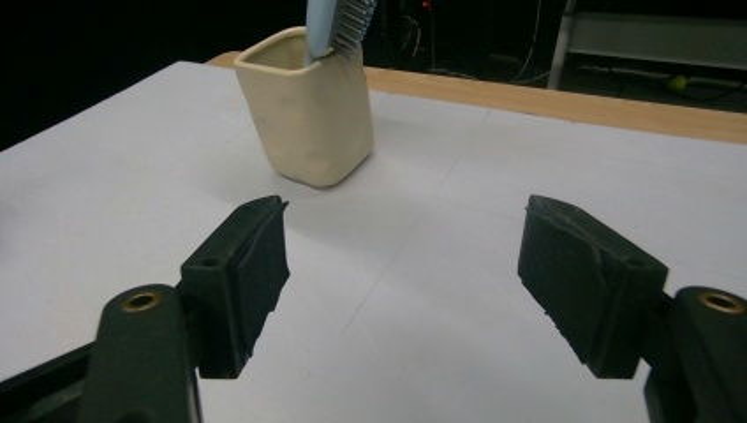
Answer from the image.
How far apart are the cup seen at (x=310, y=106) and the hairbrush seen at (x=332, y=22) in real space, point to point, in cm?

5.9 cm

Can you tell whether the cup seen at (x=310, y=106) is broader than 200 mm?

no

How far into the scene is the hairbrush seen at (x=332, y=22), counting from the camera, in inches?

9.4 in

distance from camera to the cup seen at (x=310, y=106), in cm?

27.4 cm

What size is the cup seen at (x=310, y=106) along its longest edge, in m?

0.136 m

